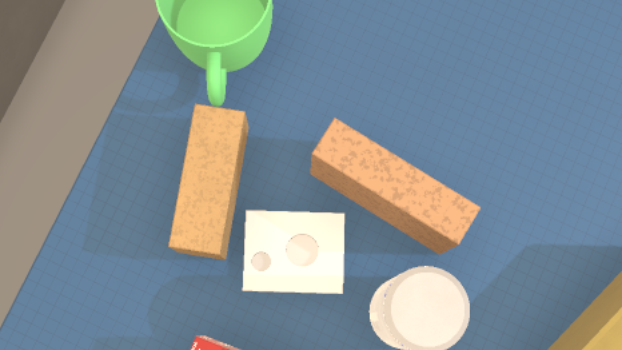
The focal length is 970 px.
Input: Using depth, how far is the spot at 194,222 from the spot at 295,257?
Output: 3.5 inches
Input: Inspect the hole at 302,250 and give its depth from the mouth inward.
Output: 0.2 inches
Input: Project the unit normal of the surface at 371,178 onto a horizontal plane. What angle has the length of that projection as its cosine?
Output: 89°
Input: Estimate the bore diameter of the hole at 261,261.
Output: 0.6 inches
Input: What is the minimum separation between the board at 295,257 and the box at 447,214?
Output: 0.5 inches
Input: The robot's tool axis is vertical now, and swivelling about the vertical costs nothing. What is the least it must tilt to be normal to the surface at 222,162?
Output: 0°
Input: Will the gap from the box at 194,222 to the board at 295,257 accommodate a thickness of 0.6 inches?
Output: no
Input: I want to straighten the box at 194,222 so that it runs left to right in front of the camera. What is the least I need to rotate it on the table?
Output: 81°
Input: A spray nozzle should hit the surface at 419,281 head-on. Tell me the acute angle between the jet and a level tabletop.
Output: 89°
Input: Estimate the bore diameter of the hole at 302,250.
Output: 1.0 inches
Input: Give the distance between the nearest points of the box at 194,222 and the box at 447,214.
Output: 2.1 inches
